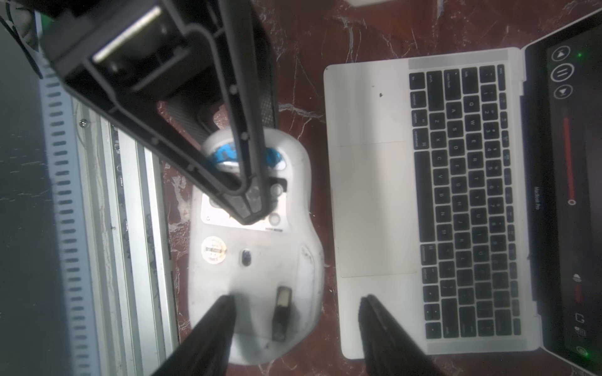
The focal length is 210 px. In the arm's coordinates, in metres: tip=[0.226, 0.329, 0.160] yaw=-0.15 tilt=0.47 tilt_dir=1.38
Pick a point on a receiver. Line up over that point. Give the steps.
Receiver: pixel (281, 309)
Where the gripper would land: (297, 305)
Gap right in the image ≈ -0.007 m
Gap up in the image ≈ 0.001 m
Image right, in the arm's axes = (cos(yaw), sin(yaw)) = (cos(-0.15), sin(-0.15)) = (0.989, -0.149)
Image up, in the arm's axes = (-sin(yaw), cos(yaw)) = (0.149, 0.989)
Move = gap right · image right + gap up · image up = -0.007 · (0.989, -0.149) + 0.001 · (0.149, 0.989) = (-0.007, 0.002) m
New position = tip + move = (0.226, 0.329) + (-0.007, 0.002) = (0.219, 0.331) m
Length of the move = √((-0.007)² + 0.002²) = 0.007 m
Already lined up (within 0.02 m)? 0.007 < 0.02, so yes
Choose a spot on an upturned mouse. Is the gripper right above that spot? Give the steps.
Upturned mouse: pixel (254, 260)
Where the gripper would land: (297, 305)
Gap right in the image ≈ -0.020 m
Gap up in the image ≈ 0.019 m
Image right, in the arm's axes = (cos(yaw), sin(yaw)) = (cos(-0.15), sin(-0.15)) = (0.989, -0.149)
Image up, in the arm's axes = (-sin(yaw), cos(yaw)) = (0.149, 0.989)
Move = gap right · image right + gap up · image up = -0.020 · (0.989, -0.149) + 0.019 · (0.149, 0.989) = (-0.017, 0.022) m
New position = tip + move = (0.226, 0.329) + (-0.017, 0.022) = (0.209, 0.351) m
Length of the move = √((-0.017)² + 0.022²) = 0.028 m
Lined up (within 0.02 m)? 0.028 ≥ 0.02, so no
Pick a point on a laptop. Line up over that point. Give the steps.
Laptop: pixel (371, 209)
Where the gripper would land: (297, 305)
Gap right in the image ≈ 0.085 m
Gap up in the image ≈ 0.028 m
Image right, in the arm's axes = (cos(yaw), sin(yaw)) = (cos(-0.15), sin(-0.15)) = (0.989, -0.149)
Image up, in the arm's axes = (-sin(yaw), cos(yaw)) = (0.149, 0.989)
Move = gap right · image right + gap up · image up = 0.085 · (0.989, -0.149) + 0.028 · (0.149, 0.989) = (0.088, 0.015) m
New position = tip + move = (0.226, 0.329) + (0.088, 0.015) = (0.314, 0.344) m
Length of the move = √(0.088² + 0.015²) = 0.089 m
Already lined up (within 0.02 m)? 0.089 ≥ 0.02, so no
